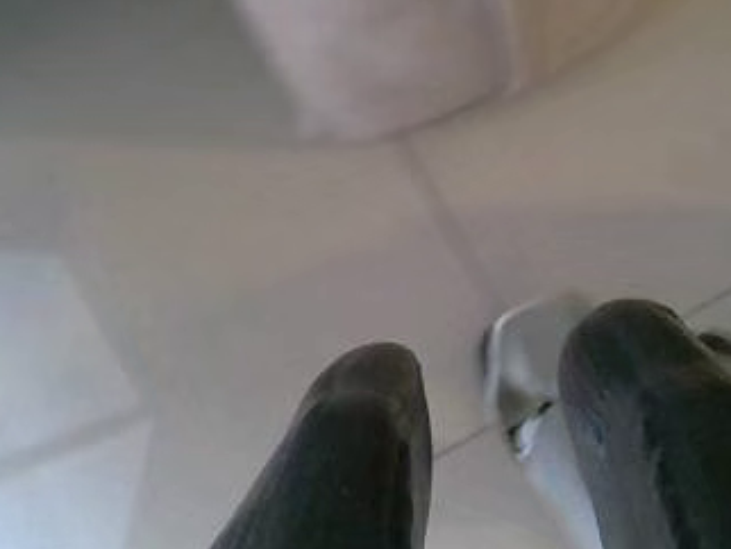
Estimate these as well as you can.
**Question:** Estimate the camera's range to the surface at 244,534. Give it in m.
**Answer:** From the viewpoint of this photo, the surface at 244,534 is 0.068 m away.

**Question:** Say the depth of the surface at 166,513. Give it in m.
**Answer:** Seen from the camera, the surface at 166,513 lies at a depth of 0.691 m.

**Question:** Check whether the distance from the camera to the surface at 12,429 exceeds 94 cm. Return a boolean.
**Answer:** false

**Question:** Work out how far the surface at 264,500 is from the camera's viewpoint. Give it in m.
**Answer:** Looking through the camera, the surface at 264,500 is about 0.071 m away.

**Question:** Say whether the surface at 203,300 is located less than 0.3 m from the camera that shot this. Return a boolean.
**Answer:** false

